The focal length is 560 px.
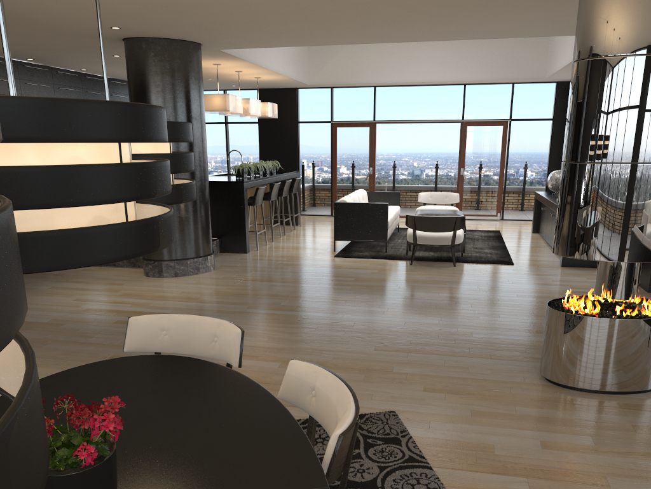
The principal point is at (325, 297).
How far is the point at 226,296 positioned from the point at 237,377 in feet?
13.4

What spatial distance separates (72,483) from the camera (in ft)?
3.93

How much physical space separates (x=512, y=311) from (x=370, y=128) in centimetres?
745

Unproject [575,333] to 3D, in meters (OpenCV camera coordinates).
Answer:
(1.63, 0.23, 3.66)

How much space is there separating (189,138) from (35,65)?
312 inches

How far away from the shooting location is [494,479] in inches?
109

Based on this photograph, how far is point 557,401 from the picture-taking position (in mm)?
3614

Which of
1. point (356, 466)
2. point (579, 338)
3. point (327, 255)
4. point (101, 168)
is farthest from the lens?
point (327, 255)

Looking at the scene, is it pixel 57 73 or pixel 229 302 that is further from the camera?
pixel 57 73

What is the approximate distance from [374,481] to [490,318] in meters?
2.99

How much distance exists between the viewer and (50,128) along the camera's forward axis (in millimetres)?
838

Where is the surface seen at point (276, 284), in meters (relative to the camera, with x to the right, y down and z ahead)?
(-0.58, -0.16, 6.59)

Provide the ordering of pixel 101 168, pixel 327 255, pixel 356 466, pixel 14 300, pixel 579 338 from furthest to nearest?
pixel 327 255
pixel 579 338
pixel 356 466
pixel 101 168
pixel 14 300

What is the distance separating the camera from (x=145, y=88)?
6.36m

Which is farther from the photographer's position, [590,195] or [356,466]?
[590,195]

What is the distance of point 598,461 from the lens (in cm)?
294

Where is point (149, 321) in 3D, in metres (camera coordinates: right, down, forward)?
(-0.85, 0.11, 2.72)

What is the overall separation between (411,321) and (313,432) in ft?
10.6

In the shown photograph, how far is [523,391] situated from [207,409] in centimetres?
258

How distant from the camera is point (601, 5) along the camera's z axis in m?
3.19

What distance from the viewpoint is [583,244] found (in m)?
3.51

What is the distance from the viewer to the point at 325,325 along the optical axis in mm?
5139
